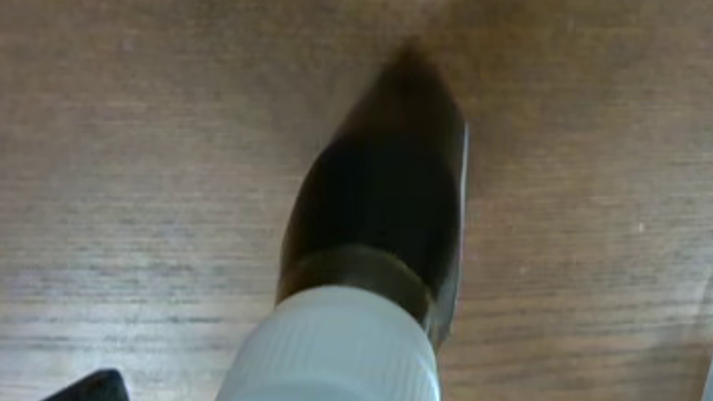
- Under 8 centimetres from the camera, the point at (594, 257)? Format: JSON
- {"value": false}
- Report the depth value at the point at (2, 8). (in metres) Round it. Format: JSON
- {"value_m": 0.19}
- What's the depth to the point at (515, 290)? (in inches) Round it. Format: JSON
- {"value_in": 8}
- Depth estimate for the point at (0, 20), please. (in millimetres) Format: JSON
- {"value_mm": 190}
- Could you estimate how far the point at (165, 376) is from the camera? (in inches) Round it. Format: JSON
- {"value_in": 9}
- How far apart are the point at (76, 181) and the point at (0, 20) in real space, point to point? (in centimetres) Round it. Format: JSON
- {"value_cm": 5}
